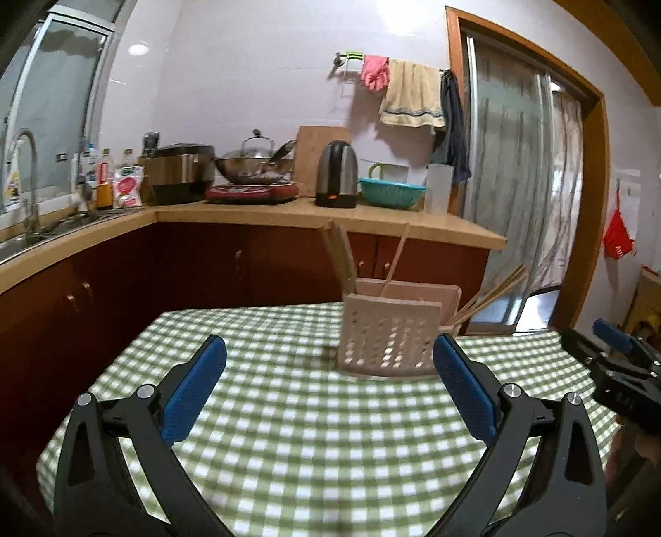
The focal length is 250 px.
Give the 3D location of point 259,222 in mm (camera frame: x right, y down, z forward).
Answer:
(-197, -124, 683)

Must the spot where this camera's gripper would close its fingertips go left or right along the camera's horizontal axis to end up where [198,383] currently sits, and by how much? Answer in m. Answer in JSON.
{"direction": "left", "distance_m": 0.051}

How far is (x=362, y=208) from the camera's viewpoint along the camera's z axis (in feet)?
2.882

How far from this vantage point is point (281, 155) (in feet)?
2.348

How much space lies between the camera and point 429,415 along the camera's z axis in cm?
29.9

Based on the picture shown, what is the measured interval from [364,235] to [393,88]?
79.2cm

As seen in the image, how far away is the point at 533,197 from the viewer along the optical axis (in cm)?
127.0

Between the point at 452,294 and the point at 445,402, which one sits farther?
the point at 452,294

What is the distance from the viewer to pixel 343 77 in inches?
39.60

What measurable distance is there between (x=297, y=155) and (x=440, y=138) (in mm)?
692

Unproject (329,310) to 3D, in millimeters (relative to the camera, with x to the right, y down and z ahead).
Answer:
(-1, 104, 605)

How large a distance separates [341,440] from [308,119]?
125.1cm

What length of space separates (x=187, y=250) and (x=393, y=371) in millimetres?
713

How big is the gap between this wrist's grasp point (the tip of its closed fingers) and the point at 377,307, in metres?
0.208

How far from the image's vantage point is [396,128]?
1078mm

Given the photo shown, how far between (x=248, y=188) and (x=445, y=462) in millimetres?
881

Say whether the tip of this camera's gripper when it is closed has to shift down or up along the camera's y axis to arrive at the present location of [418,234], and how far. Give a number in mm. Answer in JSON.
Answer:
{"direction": "up", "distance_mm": 124}

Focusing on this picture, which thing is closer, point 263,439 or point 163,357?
point 263,439

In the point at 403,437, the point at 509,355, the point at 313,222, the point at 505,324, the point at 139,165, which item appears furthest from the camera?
the point at 505,324

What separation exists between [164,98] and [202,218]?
114.2 cm

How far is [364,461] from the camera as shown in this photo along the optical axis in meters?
0.233

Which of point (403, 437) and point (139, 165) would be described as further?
point (139, 165)

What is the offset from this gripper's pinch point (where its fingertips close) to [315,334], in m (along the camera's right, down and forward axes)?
(-0.030, 0.097, 0.353)

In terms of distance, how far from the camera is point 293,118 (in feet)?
3.583

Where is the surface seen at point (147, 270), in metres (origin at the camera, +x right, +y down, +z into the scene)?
(-0.605, 0.012, 0.687)

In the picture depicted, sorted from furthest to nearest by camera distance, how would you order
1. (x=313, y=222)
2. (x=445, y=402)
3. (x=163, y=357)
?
1. (x=313, y=222)
2. (x=163, y=357)
3. (x=445, y=402)

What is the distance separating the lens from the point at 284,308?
23.49 inches
